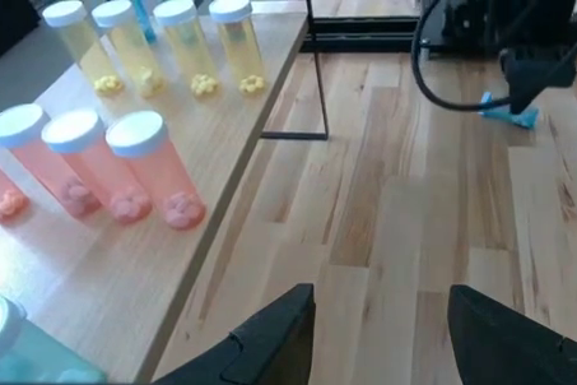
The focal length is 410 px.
Prompt: Check whether the width of the white cap near x=138, y=133 is under 2.1 inches. Answer in JSON.
Response: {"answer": true}

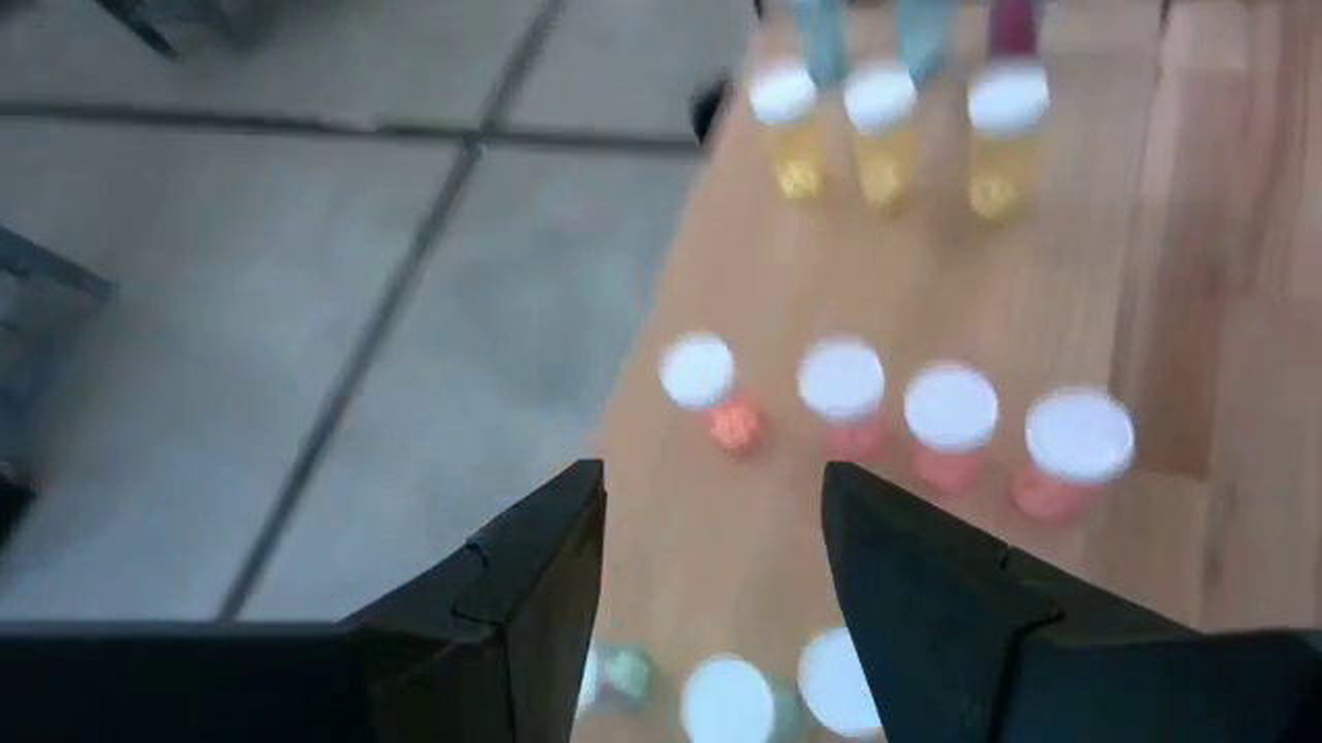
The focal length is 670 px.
Prompt: Check whether the width of the yellow bottle near x=1006, y=91 is under 2 inches. Answer in JSON.
Response: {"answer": true}

